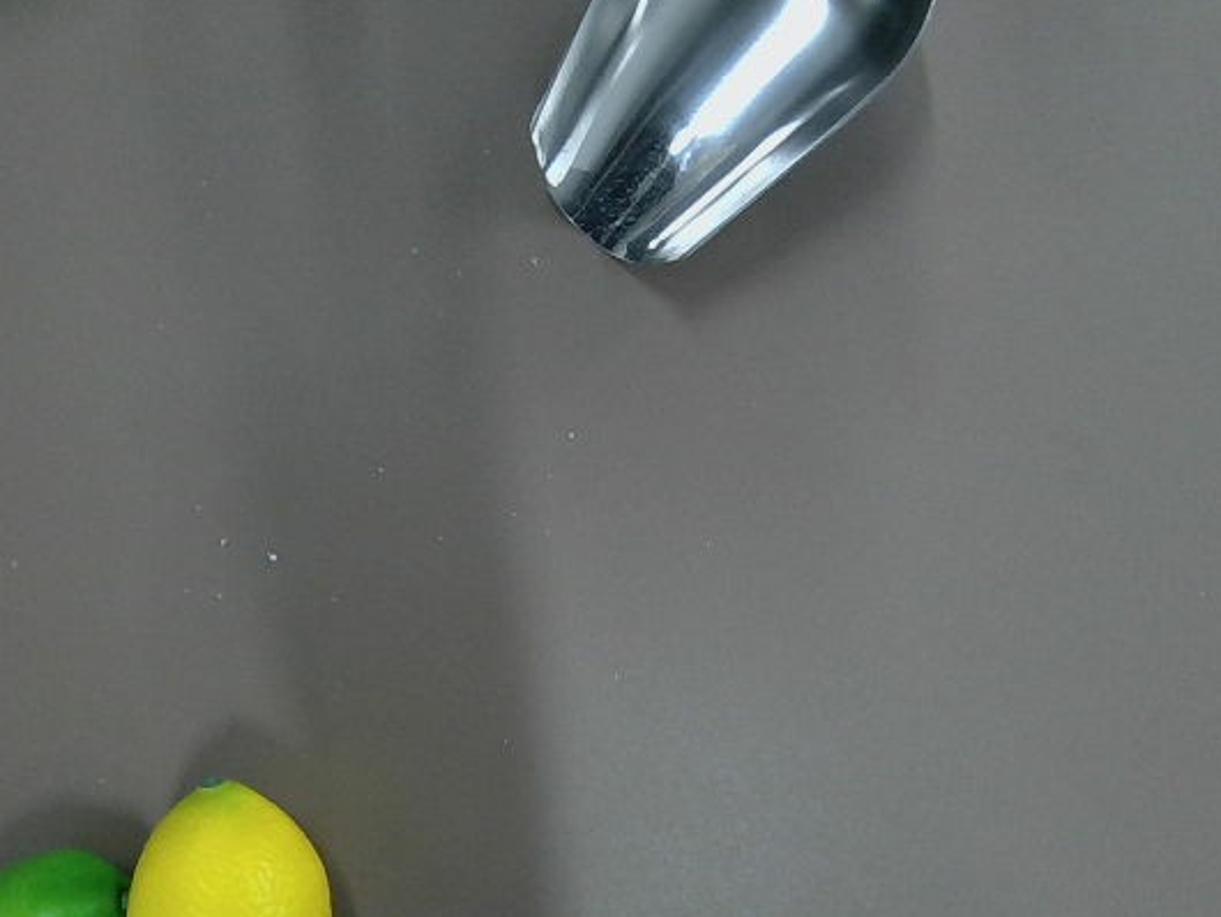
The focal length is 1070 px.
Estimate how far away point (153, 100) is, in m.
0.397
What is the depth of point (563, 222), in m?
0.383
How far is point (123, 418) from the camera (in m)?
0.400
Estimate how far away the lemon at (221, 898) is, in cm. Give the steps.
Real size ≈ 6.3 cm
Edges: (130, 898), (328, 898)
Size in the image = 328 - 130 = 198 px
Depth = focal length · real size / size in the image = 1070 · 6.3 / 198 = 34.0 cm
